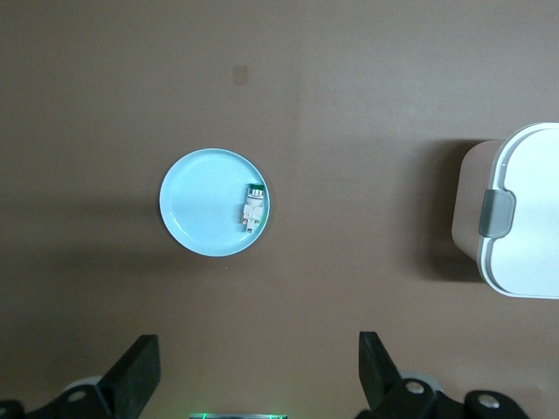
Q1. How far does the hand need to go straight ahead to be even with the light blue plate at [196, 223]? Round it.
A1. 43 cm

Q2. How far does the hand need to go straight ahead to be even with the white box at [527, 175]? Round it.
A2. 28 cm

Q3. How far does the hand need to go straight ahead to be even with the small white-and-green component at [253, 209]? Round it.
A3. 39 cm

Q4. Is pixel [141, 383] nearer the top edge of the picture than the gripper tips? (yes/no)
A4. no

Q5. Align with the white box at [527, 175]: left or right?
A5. right

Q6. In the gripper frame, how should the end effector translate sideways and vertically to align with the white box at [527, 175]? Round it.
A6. 33 cm right; 9 cm up

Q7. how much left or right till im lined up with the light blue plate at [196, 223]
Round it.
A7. 14 cm left

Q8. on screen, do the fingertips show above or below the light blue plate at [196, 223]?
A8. below

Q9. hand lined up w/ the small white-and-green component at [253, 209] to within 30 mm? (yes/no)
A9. no

